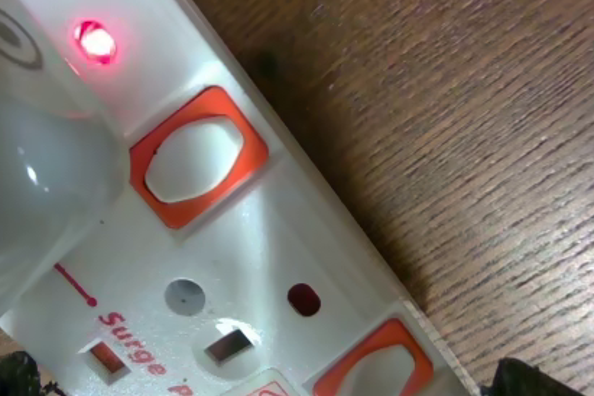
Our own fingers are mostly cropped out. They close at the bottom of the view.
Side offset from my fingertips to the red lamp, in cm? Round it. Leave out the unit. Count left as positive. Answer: 3
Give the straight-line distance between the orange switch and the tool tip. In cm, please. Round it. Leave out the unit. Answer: 5
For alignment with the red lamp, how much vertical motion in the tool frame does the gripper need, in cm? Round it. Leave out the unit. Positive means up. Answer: 6
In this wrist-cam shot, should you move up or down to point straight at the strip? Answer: up
